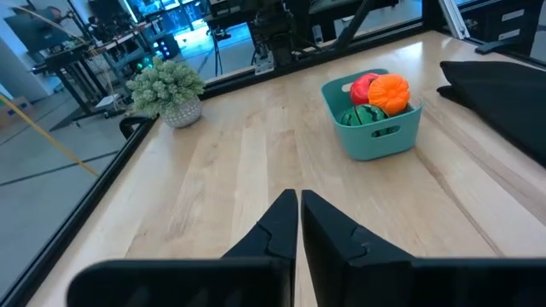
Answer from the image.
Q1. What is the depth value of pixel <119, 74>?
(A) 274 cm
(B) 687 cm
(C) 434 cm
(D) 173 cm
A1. C

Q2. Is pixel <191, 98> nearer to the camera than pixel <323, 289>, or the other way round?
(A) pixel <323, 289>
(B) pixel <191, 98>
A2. A

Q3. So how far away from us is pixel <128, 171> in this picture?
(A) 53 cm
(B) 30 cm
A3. A

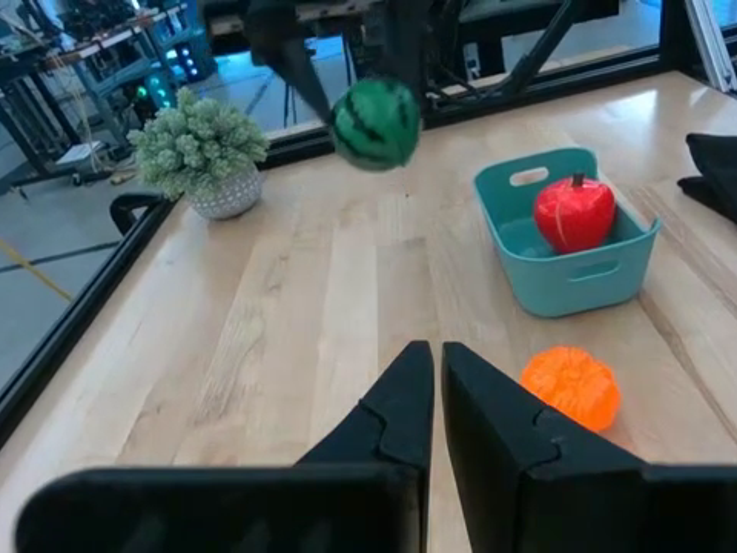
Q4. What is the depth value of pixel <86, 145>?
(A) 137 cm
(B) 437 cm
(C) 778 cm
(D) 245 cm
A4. B

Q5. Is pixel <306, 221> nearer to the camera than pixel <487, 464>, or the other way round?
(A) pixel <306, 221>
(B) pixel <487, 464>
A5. B

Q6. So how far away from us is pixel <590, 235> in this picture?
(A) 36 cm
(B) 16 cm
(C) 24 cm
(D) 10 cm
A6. A

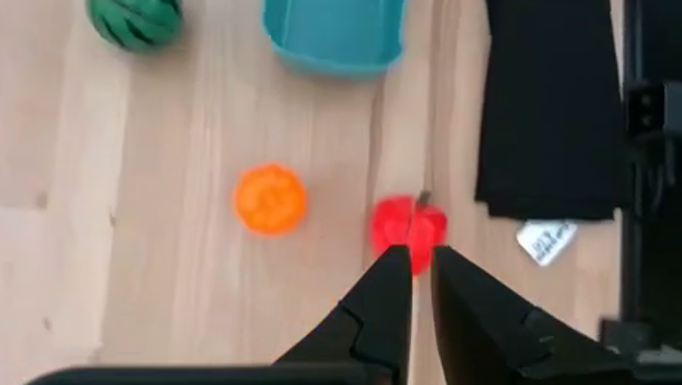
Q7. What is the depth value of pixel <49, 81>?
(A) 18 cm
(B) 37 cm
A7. B

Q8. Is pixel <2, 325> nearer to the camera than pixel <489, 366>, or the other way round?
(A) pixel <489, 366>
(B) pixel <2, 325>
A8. A

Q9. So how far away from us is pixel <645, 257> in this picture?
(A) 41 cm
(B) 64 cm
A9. A

